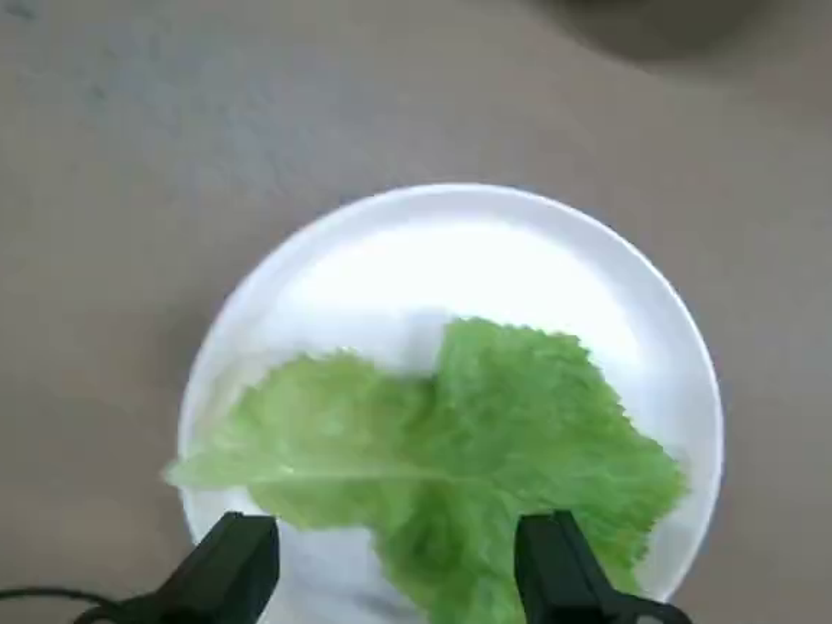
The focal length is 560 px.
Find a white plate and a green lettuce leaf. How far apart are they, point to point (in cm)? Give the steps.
White plate: pixel (371, 280), depth ~ 19.2 cm
Green lettuce leaf: pixel (434, 462), depth ~ 19.0 cm
Gap across the image ~ 6.6 cm
Depth gap = 19.2 - 19.0 = 0.2 cm
Distance = sqrt(gap across the image**2 + depth gap**2) = sqrt(6.6**2 + 0.2**2) = 6.6 cm
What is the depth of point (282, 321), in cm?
18.8
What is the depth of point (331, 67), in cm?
18.6
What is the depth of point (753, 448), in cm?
21.8
